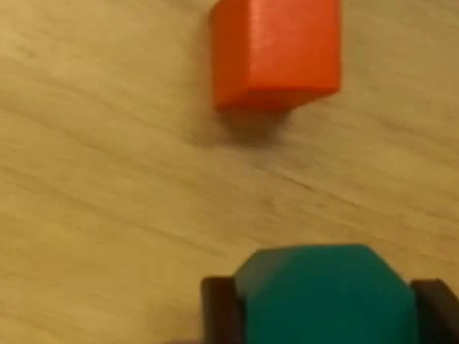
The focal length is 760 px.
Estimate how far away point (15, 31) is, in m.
0.22
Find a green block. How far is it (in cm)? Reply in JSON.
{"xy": [326, 296], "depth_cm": 15.6}
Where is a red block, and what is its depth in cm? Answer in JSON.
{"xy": [276, 20], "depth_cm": 20.7}
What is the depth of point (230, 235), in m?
0.24
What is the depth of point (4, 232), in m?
0.22
